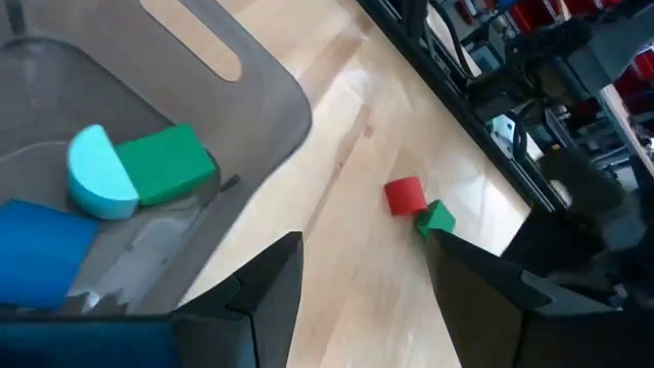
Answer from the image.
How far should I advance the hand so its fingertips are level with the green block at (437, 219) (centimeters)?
17.8 centimeters along the approach axis.
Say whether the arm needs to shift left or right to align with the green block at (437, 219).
Hmm, right.
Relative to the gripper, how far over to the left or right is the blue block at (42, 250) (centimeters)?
Estimate: 11.5 centimeters left.
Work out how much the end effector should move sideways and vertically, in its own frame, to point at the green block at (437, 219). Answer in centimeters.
It's 8.8 centimeters right and 8.0 centimeters down in the gripper's frame.
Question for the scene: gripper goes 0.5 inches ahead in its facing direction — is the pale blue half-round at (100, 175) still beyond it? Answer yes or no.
Yes
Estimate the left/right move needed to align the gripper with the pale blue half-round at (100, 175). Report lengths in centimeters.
Around 10.3 centimeters left.
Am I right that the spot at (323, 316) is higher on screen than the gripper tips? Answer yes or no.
No.
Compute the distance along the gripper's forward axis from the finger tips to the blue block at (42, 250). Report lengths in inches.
About 0.3 inches.
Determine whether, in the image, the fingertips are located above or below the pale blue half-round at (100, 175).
In the image, the fingertips are below the pale blue half-round at (100, 175).
